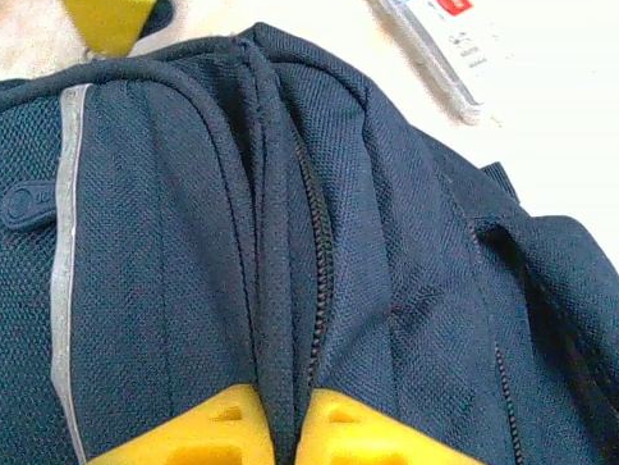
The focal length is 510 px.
(1) Assess if point (142, 26) is at a larger distance from the camera than point (74, 133). True or false?
Solution: True
(2) What's the 3D distance point (154, 126) to point (196, 337)? Measure in cm. Tell me briefly.
Solution: As the crow flies, point (154, 126) to point (196, 337) is 5.5 cm.
(3) Please determine whether point (471, 50) is closer to the camera than point (196, 337). True or false?
Solution: False
(4) From the camera, how far is point (175, 260)? Measure in cm. Tell me briefly.
Solution: The picture puts point (175, 260) at a depth of 11.8 cm.
(5) How far apart are point (175, 260) and point (142, 26) in real space, point to point? Measure in cm. Tell me briefly.
Solution: The straight-line distance between point (175, 260) and point (142, 26) is 10.1 cm.
(6) What depth does the camera see point (154, 126) at? Measure in cm. Tell me briefly.
Solution: The distance from the camera to point (154, 126) is 12.7 cm.
